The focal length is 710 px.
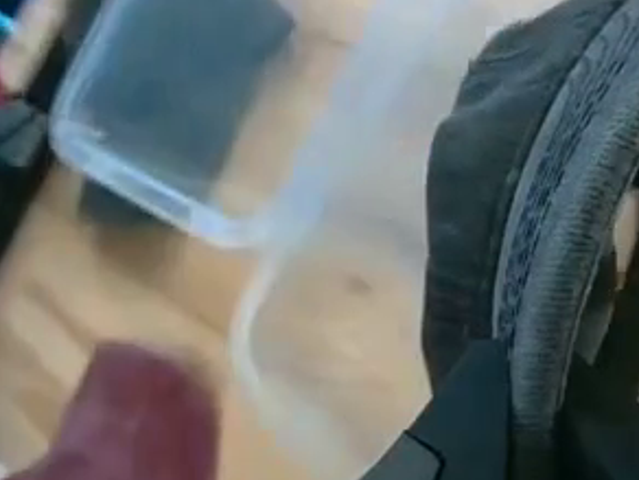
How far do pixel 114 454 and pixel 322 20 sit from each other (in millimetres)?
324

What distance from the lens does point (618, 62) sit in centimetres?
9.1

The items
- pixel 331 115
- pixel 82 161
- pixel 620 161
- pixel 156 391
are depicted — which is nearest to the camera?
pixel 620 161

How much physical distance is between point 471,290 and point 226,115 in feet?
1.53

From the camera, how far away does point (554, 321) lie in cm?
8.3

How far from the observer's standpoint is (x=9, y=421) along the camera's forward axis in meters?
0.62

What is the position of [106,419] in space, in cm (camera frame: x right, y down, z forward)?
(-13.1, 11.3, 48.0)

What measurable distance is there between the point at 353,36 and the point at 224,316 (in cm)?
21.2

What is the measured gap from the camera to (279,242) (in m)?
0.28

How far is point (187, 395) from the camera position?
18.75 inches

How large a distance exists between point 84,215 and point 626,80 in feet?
1.97

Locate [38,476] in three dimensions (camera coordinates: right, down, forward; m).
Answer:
(-0.170, 0.147, 0.479)

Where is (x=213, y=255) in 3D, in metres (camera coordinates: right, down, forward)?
(-0.072, 0.011, 0.530)

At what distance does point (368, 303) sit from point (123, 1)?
0.694 ft

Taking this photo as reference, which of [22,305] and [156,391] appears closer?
[156,391]

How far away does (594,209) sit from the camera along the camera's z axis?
8.2 centimetres

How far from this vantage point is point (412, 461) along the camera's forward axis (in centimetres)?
6.8

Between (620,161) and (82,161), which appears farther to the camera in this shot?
(82,161)

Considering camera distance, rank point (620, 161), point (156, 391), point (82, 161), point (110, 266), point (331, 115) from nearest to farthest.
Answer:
point (620, 161)
point (331, 115)
point (82, 161)
point (156, 391)
point (110, 266)

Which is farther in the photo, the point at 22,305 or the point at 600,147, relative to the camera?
the point at 22,305

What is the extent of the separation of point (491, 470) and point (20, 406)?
2.009 ft

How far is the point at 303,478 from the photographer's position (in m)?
0.42

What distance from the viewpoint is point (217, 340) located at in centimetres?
50.1
